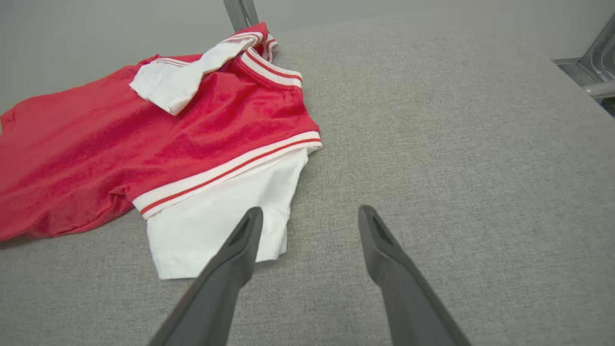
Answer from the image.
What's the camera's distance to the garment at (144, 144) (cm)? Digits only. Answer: 22.4
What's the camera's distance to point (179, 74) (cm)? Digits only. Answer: 24.2
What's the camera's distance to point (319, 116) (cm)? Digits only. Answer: 22.1
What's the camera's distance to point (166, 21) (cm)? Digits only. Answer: 57.0
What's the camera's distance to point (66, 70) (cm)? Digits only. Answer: 63.8
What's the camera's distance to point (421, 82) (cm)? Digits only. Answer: 23.3
